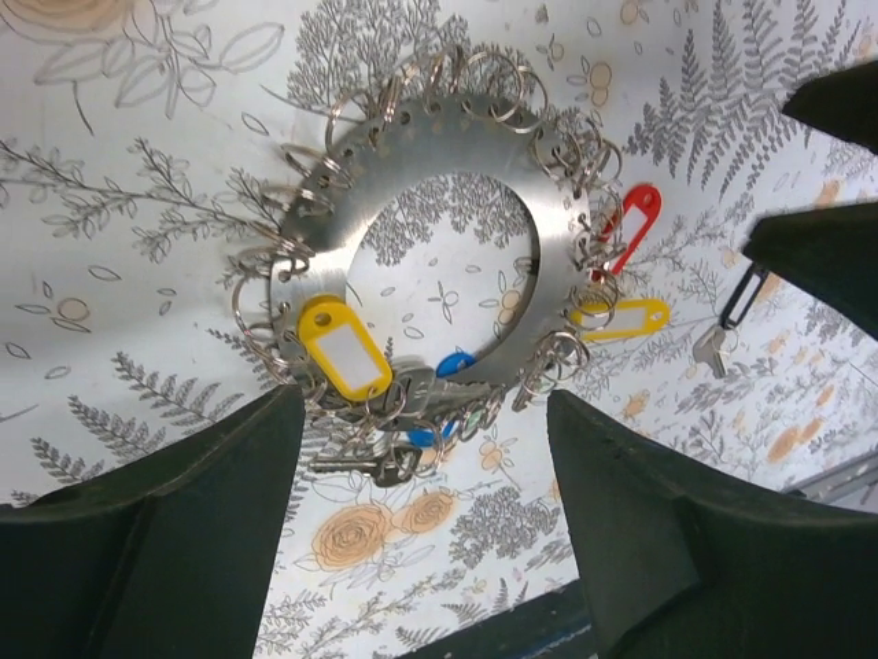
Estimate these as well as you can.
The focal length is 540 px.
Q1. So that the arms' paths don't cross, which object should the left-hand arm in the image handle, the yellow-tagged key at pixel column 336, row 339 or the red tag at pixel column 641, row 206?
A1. the yellow-tagged key

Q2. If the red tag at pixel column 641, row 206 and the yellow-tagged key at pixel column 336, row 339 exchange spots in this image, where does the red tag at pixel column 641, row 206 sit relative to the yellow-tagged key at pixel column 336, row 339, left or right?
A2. left

